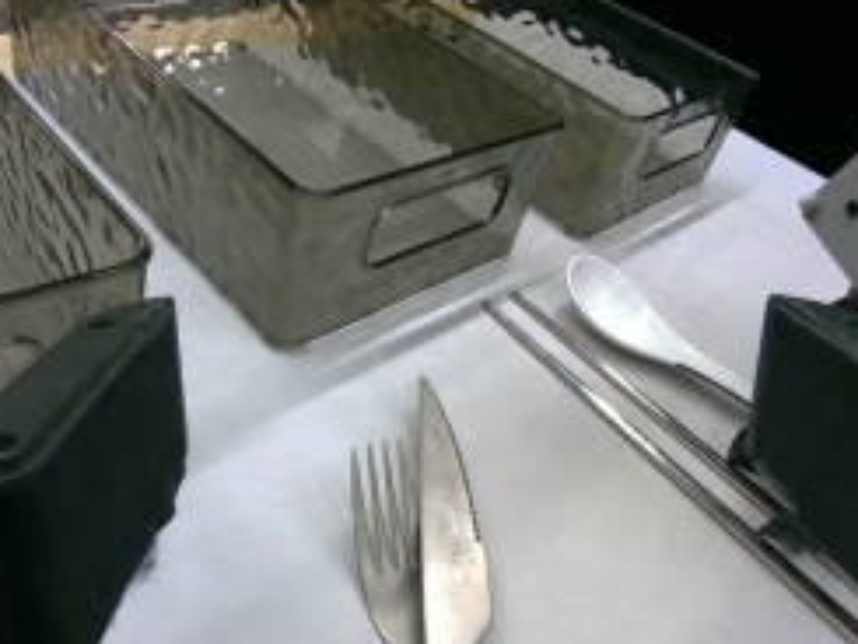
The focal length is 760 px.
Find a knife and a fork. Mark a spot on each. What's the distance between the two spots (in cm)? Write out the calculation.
Knife: pixel (453, 558), depth ≈ 23.4 cm
Fork: pixel (386, 509), depth ≈ 25.5 cm
Offset across the image ≈ 2.3 cm
Depth offset = 25.5 − 23.4 = 2.1 cm
Total distance = √(offset across the image² + depth offset²) = √(2.3² + 2.1²) = 3.1 cm
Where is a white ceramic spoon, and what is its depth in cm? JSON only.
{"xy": [614, 309], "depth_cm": 35.2}
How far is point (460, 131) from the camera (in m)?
0.392
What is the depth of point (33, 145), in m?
0.262
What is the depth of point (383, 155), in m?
0.436
